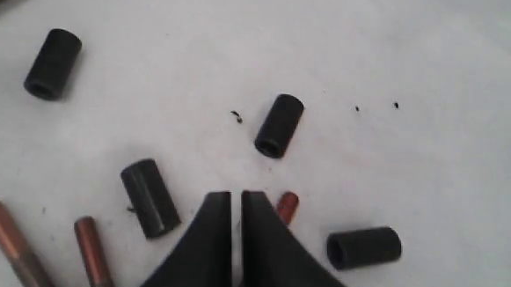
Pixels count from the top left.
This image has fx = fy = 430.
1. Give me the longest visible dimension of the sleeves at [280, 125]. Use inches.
Maybe 1.5 in.
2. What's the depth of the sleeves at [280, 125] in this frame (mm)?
Roughly 235 mm from the viewpoint.
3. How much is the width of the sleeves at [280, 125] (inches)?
Looks like 0.7 in.
